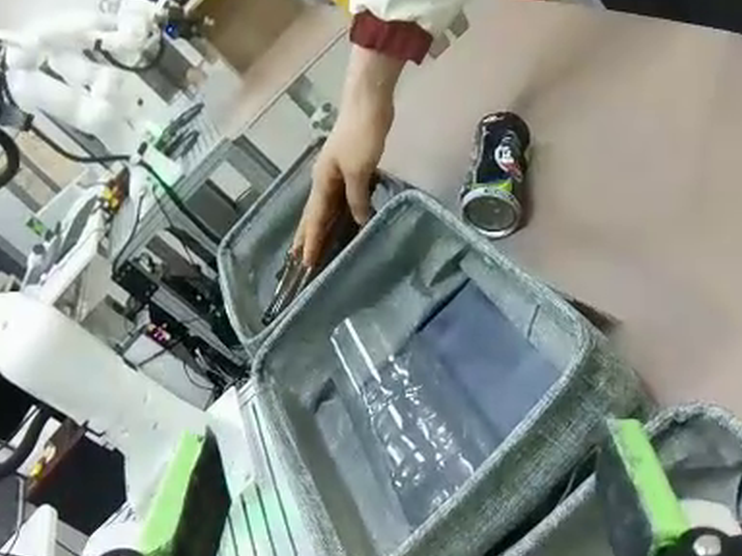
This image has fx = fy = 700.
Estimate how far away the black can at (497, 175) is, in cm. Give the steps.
Physical size: about 5.1 cm
Edges: (469, 173), (523, 177)
Size in the image = sqrt((523 - 469)^2 + (177 - 173)^2) = 54 px
Distance = focal length * physical size / size in the image = 700 * 5.1 / 54 = 66.1 cm
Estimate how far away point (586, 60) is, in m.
0.753
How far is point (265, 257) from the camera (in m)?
0.928
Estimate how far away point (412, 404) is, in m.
0.572
